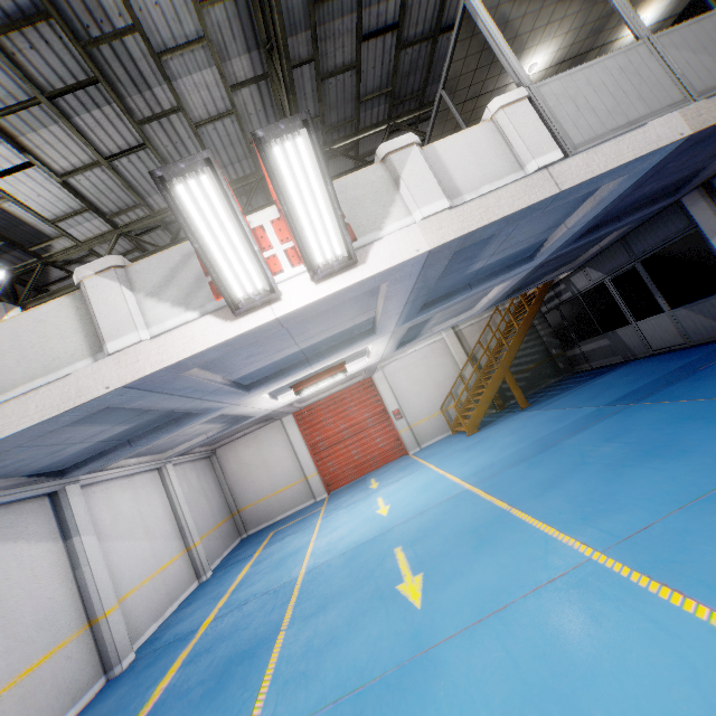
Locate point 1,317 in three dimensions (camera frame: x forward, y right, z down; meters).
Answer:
(7.81, -7.78, -0.89)

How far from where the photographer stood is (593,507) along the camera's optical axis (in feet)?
15.0

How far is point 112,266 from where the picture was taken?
14.2 feet

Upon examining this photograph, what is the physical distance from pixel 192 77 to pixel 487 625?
9362 millimetres

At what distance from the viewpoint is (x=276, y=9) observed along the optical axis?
5.12m

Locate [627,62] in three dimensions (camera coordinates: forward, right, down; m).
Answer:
(5.08, 3.82, -4.20)

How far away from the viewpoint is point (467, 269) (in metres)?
6.86

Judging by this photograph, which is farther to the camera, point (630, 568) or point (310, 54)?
point (310, 54)

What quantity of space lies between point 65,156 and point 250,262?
19.4ft

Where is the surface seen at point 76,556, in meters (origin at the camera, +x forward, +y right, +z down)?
(6.99, -5.49, 3.88)

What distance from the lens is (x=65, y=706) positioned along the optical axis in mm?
5750

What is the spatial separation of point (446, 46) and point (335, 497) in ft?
46.6

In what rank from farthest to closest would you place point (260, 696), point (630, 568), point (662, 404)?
point (662, 404) → point (260, 696) → point (630, 568)

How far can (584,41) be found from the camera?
23.7 feet

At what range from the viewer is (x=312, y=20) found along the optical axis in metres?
6.52

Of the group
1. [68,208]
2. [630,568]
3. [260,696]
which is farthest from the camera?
[68,208]

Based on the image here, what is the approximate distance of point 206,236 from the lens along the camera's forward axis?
12.1 feet

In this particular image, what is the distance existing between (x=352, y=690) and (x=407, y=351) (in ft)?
44.5

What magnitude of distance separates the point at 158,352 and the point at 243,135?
20.7ft

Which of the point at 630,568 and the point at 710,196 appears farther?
the point at 710,196

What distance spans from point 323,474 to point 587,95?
14318 millimetres

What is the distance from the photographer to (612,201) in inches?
250

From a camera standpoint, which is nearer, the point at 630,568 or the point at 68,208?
the point at 630,568
